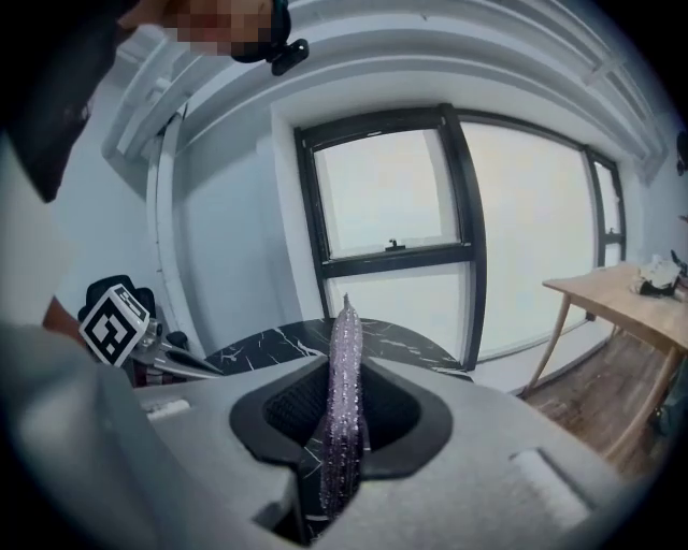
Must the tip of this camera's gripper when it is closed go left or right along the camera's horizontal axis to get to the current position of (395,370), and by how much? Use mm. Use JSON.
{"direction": "right", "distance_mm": 34}

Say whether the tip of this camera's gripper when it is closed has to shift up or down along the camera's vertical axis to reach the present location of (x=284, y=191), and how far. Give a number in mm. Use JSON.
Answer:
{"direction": "up", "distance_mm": 426}

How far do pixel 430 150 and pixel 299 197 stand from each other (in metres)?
0.826

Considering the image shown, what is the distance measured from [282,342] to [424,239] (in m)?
0.905

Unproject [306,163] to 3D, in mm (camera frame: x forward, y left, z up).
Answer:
(829, 231, 656)

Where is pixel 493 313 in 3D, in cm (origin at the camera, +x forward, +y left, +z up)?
(83.9, -97.9, -25.3)

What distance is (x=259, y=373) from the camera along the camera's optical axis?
0.229ft

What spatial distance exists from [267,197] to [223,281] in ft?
1.685

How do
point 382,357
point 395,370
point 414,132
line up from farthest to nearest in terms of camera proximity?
1. point 414,132
2. point 382,357
3. point 395,370

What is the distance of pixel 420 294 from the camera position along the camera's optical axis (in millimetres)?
936

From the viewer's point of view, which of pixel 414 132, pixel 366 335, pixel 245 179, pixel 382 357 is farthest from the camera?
pixel 414 132

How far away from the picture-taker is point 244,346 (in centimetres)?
52.1

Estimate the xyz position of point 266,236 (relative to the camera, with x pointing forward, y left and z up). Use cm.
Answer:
(65.4, 35.0, 16.7)

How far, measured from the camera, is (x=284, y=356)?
448mm

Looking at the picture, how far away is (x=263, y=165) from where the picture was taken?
59.4 centimetres

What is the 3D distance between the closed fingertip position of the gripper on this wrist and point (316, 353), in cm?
39.3

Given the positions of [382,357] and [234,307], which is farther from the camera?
[234,307]

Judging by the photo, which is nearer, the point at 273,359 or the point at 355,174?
the point at 273,359

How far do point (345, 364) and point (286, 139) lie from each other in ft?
3.359

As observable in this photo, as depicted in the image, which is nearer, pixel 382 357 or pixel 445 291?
pixel 382 357

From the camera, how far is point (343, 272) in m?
0.938

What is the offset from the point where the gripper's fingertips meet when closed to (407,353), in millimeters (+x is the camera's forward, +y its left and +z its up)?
(276, -167, -153)

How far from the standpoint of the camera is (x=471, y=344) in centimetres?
83.6

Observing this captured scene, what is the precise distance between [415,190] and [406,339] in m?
0.828

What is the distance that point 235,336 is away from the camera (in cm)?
81.8

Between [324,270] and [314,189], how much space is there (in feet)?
1.552

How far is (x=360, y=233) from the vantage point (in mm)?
954
